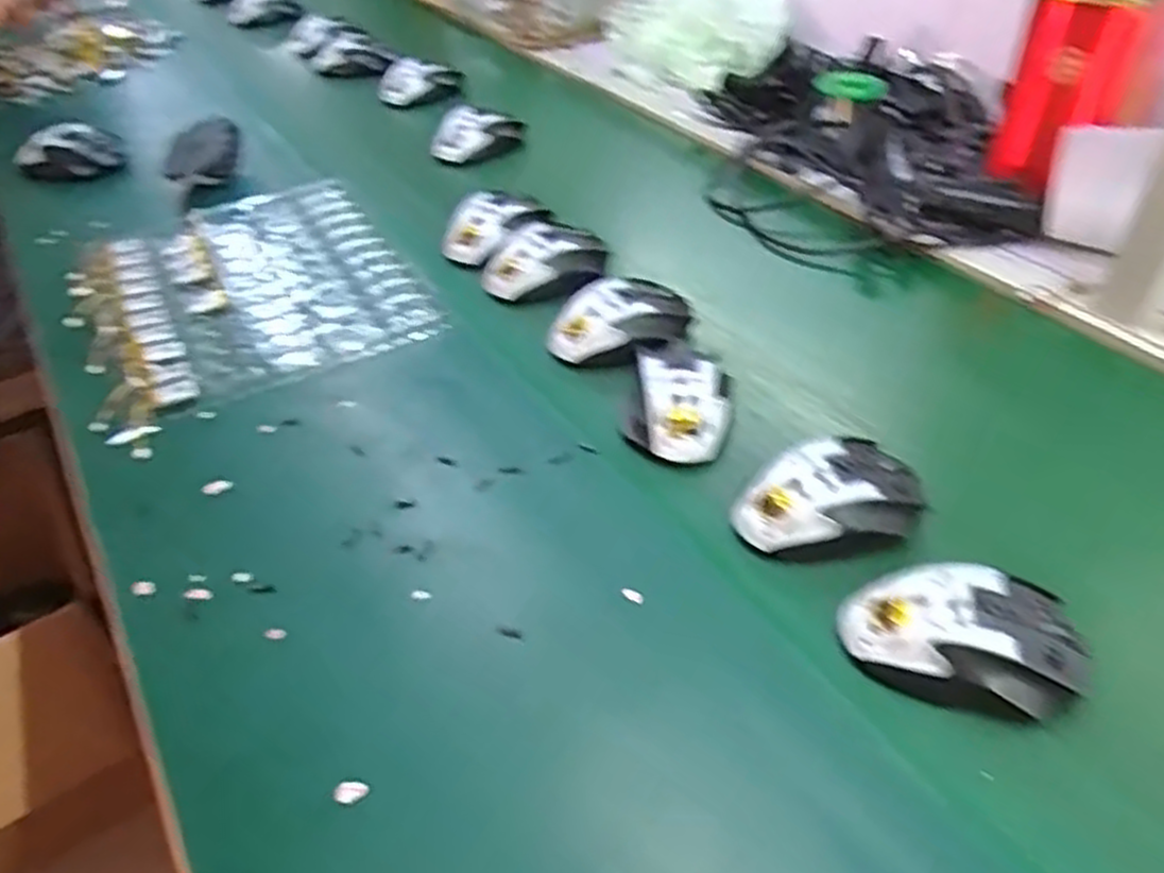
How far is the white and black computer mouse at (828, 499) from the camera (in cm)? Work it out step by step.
Edge pixels: (730, 523), (919, 479)
Actual span ≈ 11.9 cm
Span in the image = √((919 − 730)² + (523 − 479)²) = 194 px
Focal length ≈ 830 px
Distance = focal length × actual span / span in the image = 830 × 11.9 / 194 = 50.9 cm
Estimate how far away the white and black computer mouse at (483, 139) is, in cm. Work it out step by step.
Edge pixels: (432, 136), (524, 136)
Actual span ≈ 10.4 cm
Span in the image = 524 − 432 = 92 px
Distance = focal length × actual span / span in the image = 830 × 10.4 / 92 = 93.8 cm
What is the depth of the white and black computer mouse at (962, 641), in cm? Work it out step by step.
Edge pixels: (837, 609), (1089, 665)
Actual span ≈ 13.3 cm
Span in the image = √((1089 − 837)² + (665 − 609)²) = 258 px
Distance = focal length × actual span / span in the image = 830 × 13.3 / 258 = 42.8 cm
